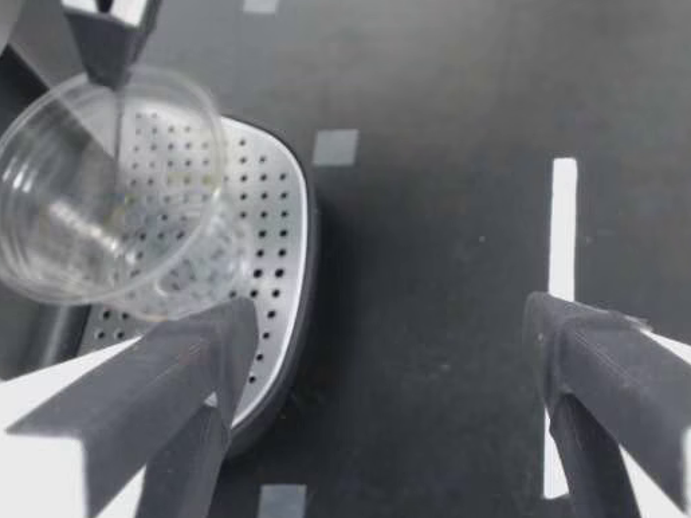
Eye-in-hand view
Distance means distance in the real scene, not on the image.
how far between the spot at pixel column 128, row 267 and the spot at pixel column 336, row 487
~13.1 cm.
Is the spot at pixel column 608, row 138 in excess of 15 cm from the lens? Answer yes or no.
Yes.
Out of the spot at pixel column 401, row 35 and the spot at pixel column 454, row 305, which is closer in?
The spot at pixel column 454, row 305.
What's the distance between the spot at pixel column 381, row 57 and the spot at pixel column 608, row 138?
~11.5 cm.
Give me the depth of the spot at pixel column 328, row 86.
~41.0 cm.
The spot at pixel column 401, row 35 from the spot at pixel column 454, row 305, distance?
~14.2 cm.
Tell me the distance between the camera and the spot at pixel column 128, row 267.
~37.3 cm.
